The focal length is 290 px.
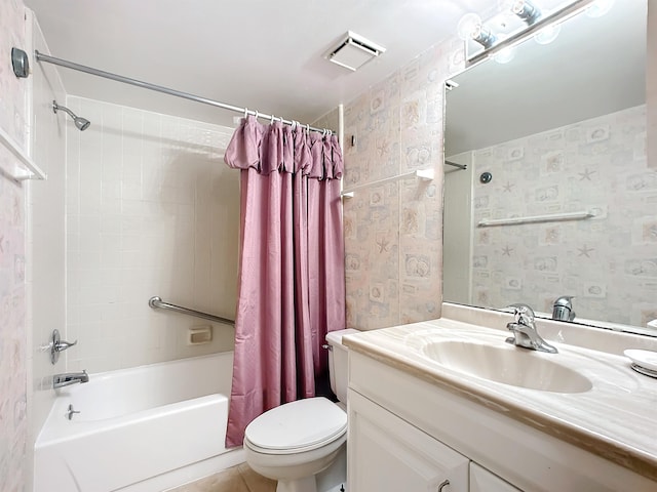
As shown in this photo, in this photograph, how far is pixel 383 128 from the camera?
158 centimetres

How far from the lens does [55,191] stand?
155cm

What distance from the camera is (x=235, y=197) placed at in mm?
2305

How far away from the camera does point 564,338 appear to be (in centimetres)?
92

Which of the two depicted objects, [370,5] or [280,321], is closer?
[370,5]

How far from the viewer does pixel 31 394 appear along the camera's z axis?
1.11m

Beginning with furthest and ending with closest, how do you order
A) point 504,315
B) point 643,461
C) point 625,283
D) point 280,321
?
point 280,321
point 504,315
point 625,283
point 643,461

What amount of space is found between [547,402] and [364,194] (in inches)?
51.8

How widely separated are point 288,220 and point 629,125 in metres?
1.37

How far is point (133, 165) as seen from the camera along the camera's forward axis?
1.96 metres

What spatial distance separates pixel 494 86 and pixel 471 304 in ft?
2.87

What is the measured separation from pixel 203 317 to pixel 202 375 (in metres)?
0.41

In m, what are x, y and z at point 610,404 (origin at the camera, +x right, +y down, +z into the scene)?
(0.53, 0.30, 0.55)

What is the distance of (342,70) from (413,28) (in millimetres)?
392

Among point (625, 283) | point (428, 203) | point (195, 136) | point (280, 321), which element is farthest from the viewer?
point (195, 136)

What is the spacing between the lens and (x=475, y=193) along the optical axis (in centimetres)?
120

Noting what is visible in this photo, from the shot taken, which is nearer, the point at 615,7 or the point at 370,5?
the point at 615,7

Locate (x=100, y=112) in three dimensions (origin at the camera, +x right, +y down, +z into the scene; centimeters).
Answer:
(-145, -85, 186)

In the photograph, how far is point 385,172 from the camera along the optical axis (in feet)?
5.15

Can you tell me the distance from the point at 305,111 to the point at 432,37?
917 mm

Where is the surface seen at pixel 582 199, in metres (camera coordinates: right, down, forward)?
(0.79, -0.14, 0.91)

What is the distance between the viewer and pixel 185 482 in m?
1.45

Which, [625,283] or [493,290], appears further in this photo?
[493,290]
